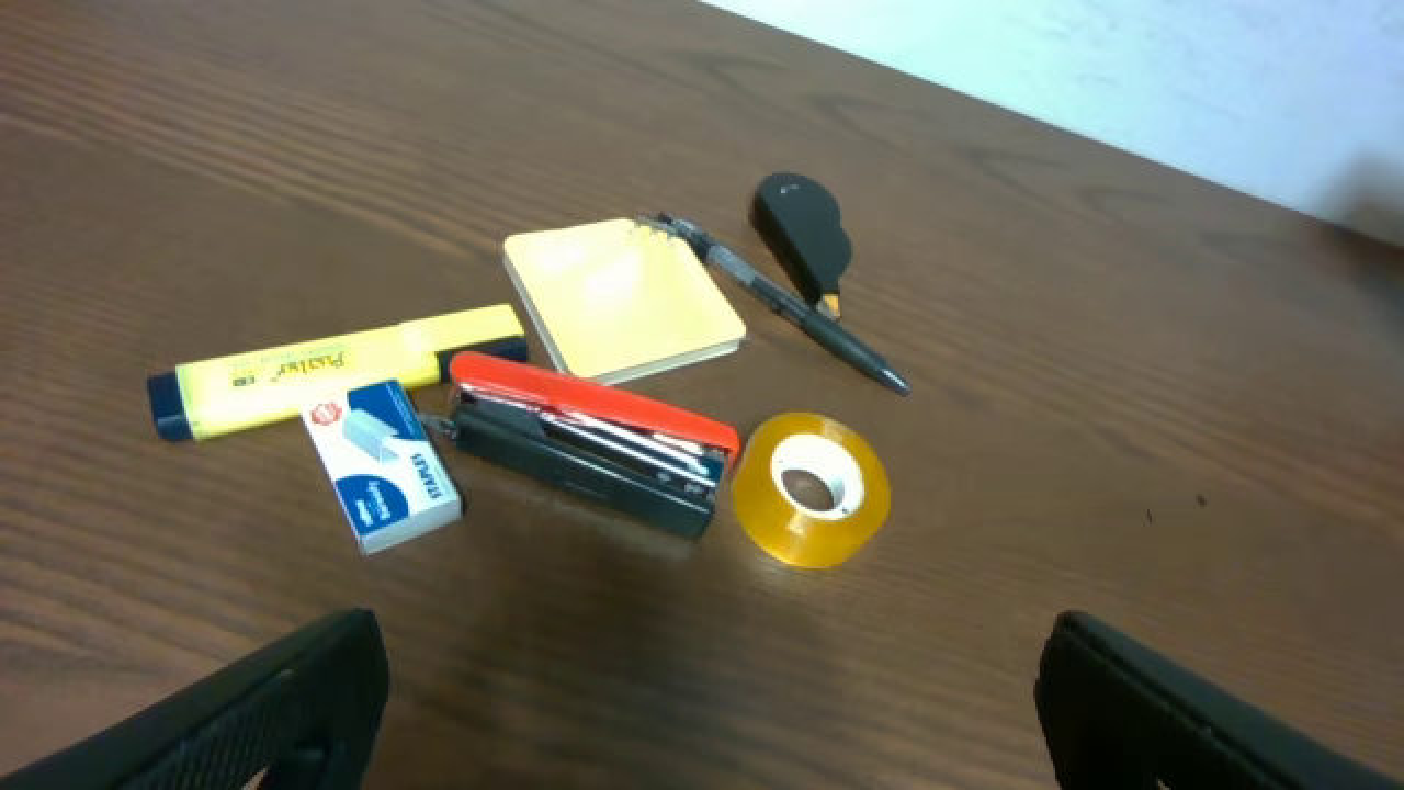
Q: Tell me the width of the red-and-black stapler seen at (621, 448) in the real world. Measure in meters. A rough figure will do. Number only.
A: 0.04
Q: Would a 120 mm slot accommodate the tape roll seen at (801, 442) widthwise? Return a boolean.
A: true
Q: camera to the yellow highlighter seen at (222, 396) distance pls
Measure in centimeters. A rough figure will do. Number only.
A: 22
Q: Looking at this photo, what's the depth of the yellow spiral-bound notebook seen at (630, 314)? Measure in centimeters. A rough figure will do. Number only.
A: 29
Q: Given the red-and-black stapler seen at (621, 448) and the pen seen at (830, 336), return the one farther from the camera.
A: pen
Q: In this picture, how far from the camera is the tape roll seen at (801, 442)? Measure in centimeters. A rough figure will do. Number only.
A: 26
